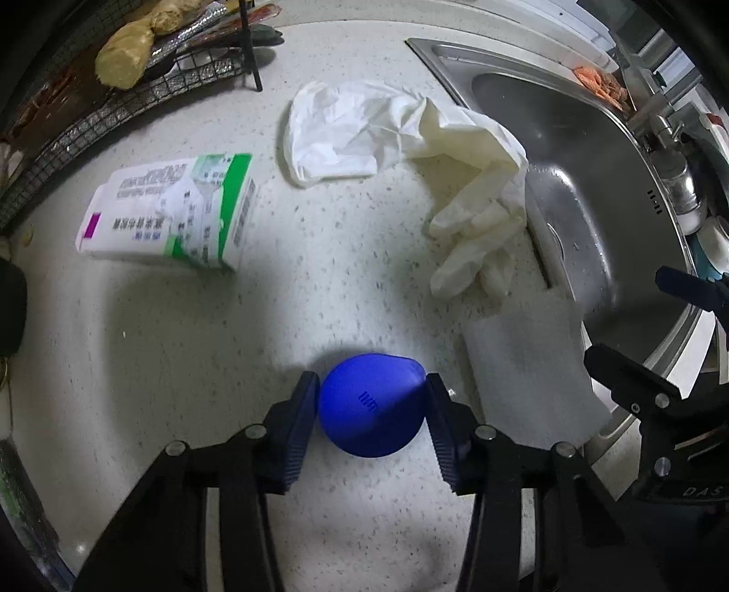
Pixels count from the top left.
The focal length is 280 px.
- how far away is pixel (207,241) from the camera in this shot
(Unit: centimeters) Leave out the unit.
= 10.7
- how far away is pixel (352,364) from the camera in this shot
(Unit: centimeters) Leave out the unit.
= 10.7
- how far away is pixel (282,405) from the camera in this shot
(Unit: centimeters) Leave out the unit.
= 8.9
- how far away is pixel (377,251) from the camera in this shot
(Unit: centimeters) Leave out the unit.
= 13.9
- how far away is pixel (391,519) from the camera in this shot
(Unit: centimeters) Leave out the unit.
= 11.5
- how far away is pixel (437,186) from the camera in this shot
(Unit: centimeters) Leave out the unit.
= 15.2
